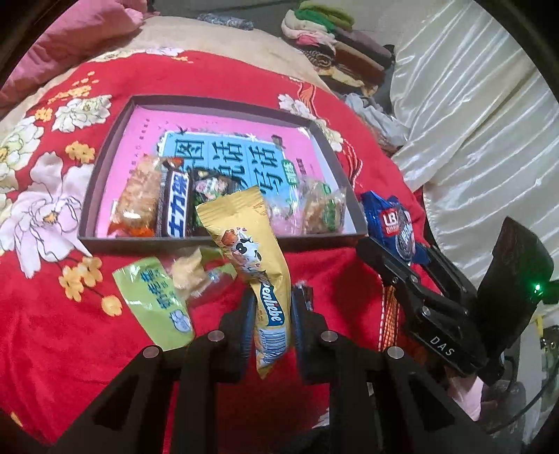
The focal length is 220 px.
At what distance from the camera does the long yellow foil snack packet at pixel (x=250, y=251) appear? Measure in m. approximately 0.098 m
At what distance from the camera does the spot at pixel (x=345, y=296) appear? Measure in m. approximately 0.225 m
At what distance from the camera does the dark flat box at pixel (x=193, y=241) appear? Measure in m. approximately 0.157 m
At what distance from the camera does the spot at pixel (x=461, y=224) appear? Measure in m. approximately 1.025 m
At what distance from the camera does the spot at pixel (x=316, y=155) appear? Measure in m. approximately 0.320 m
